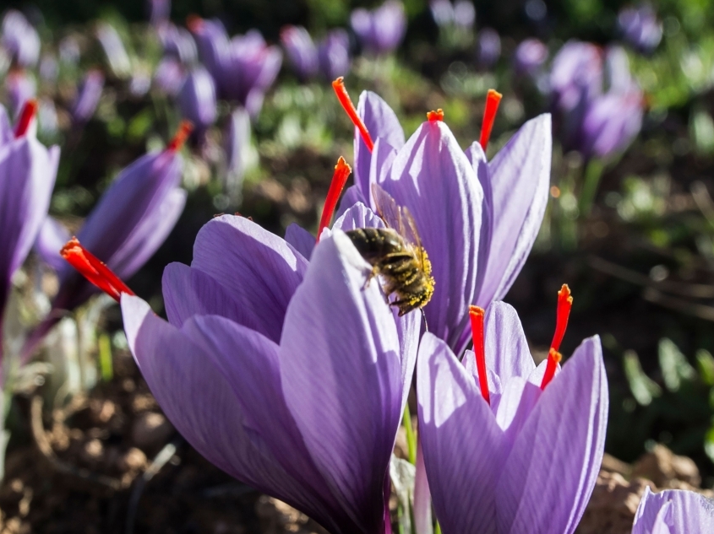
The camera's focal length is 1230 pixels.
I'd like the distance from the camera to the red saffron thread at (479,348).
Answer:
14.8cm, roughly.
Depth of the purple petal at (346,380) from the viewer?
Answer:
I'd say 14.5cm.
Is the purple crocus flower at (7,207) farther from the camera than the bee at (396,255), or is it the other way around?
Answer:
The purple crocus flower lies farther out.
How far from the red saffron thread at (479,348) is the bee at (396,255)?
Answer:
My estimate is 1.7cm.
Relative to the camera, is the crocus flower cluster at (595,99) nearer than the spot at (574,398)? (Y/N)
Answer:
N
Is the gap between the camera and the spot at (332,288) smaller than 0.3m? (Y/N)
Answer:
Y
